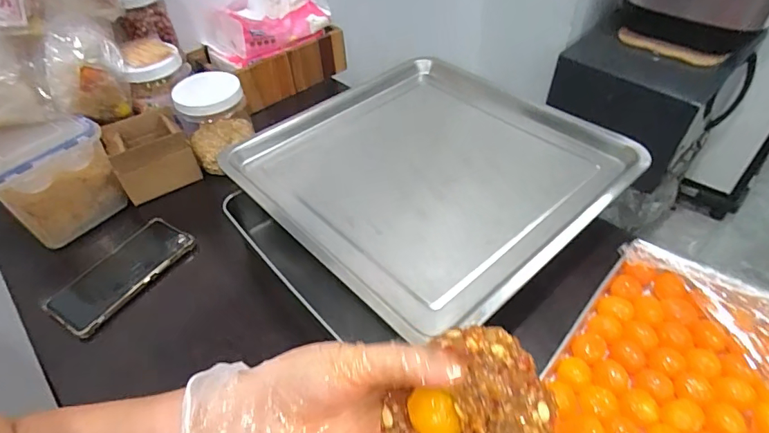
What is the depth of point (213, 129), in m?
0.63
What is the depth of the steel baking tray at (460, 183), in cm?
57.2
